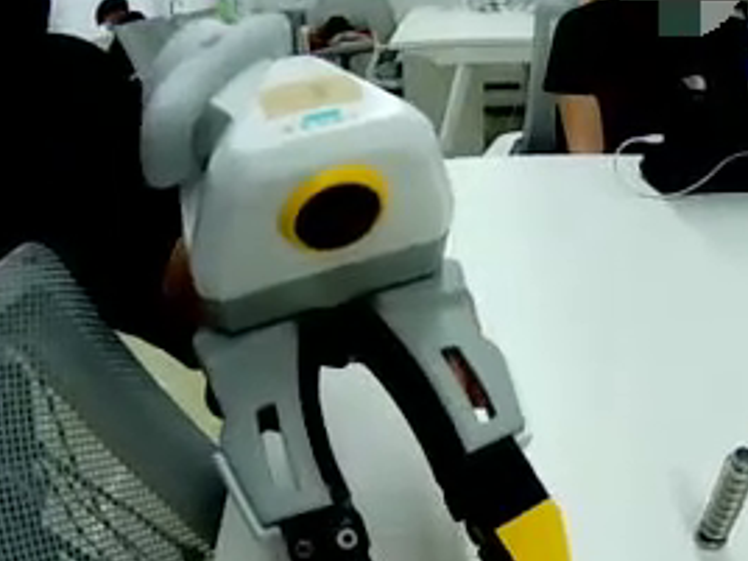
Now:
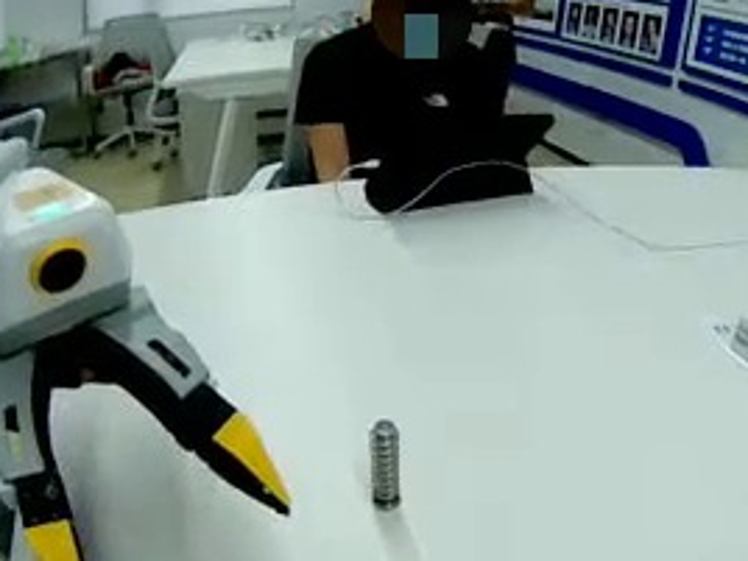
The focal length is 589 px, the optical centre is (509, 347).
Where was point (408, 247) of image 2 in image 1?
[694, 234]
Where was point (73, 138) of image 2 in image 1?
hidden
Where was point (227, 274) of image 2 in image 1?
[494, 242]
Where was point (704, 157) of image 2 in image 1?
out of view
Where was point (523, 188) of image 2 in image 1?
out of view
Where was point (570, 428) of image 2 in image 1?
out of view
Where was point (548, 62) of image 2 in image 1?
out of view
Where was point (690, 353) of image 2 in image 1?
out of view
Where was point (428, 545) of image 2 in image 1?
out of view
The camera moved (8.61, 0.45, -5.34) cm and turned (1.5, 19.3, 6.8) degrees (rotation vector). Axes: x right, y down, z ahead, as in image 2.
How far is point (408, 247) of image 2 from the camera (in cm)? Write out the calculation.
Match in image 1: (694, 234)
Lens distortion: too large to triangulate
Depth by eye ≈ 61.2 cm
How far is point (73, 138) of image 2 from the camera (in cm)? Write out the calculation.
Match in image 1: hidden, so can't triangulate
Depth by eye ≈ 332.4 cm
